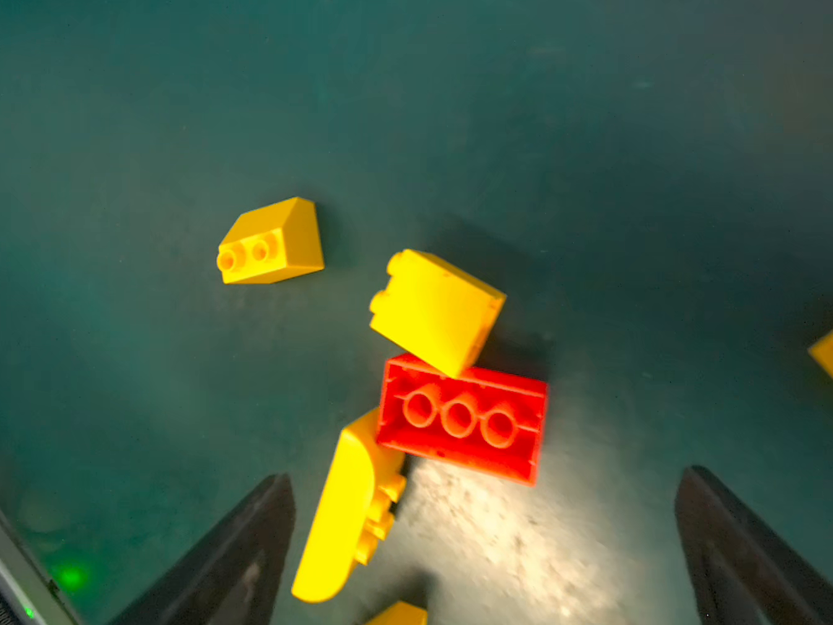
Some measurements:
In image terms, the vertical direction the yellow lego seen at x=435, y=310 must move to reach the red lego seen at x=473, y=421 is down.
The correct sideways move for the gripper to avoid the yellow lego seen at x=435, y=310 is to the right.
